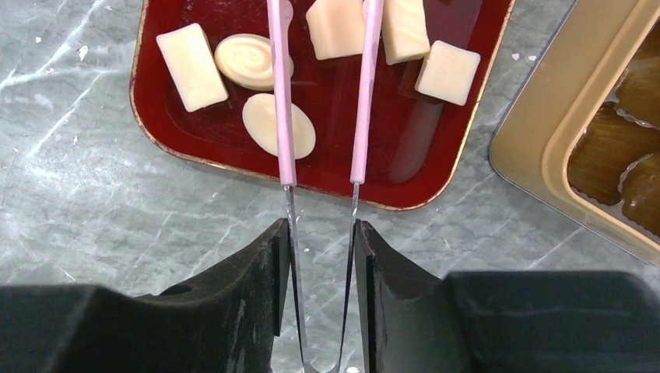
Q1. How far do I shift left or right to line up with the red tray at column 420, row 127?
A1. 54 millimetres to the right

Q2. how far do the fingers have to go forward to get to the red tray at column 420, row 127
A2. 69 millimetres

